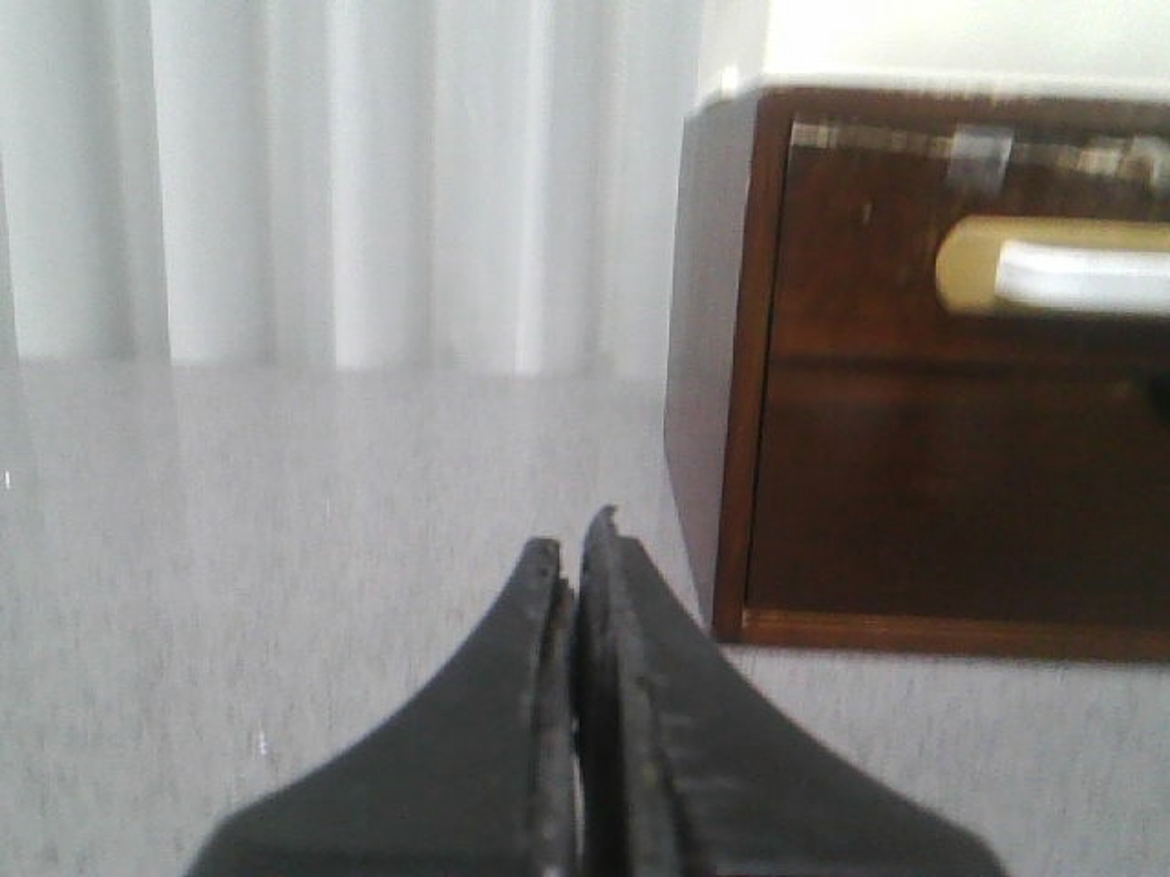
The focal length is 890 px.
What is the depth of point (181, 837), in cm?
25.2
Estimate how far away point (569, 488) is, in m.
0.525
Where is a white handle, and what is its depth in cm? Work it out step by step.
Position in the image: (1037, 274)
Endpoints: (1081, 311), (1086, 249)
Size in the image = sqrt((1086 - 1081)^2 + (311 - 249)^2) = 62 px
Actual size: about 2.1 cm
Distance = focal length * actual size / size in the image = 890 * 2.1 / 62 = 30.1 cm
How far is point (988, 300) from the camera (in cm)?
32.3
